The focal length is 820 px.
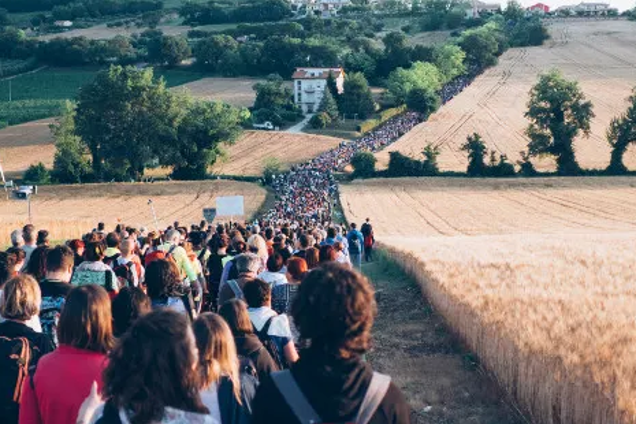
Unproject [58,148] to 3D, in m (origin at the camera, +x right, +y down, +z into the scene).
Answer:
(-21.15, -5.18, 66.47)

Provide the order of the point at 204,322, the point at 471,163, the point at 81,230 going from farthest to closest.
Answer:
the point at 471,163 > the point at 81,230 > the point at 204,322

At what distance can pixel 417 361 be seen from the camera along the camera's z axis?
1109cm

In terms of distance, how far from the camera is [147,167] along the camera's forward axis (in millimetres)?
71923

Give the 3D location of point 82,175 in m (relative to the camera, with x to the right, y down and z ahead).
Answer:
(-18.88, -2.92, 65.64)

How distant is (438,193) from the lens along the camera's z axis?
56.7 meters

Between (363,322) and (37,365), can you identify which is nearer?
(363,322)

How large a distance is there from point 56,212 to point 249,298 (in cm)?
4430

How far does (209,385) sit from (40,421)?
110 cm

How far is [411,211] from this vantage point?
1886 inches

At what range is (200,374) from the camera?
13.9 ft

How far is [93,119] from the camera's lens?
2623 inches

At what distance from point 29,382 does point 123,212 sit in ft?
148

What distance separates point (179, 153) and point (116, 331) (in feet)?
207

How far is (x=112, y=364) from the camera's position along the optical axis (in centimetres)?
382

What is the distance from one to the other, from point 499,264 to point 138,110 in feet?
183

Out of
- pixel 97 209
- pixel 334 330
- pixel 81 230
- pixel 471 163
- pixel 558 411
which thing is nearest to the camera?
pixel 334 330

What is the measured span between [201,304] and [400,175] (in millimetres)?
53925

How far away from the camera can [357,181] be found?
205 feet

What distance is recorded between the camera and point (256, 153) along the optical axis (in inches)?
2946

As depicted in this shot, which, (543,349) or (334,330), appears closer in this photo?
(334,330)

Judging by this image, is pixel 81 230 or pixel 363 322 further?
pixel 81 230

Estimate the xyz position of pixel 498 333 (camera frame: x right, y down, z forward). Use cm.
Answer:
(207, 138, 947)
